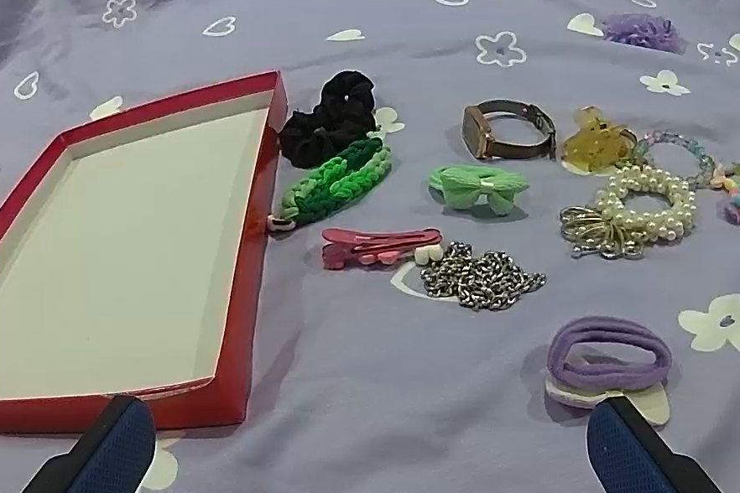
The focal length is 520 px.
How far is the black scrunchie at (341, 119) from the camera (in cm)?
36.4
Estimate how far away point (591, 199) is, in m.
0.28
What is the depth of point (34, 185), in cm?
35.6
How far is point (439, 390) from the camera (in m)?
0.19
